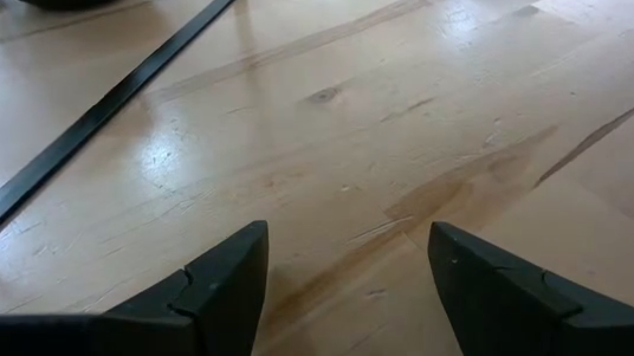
pixel of the table: (x=324, y=131)
3D distance between point (x=447, y=354) and point (x=260, y=340): 4.7 centimeters
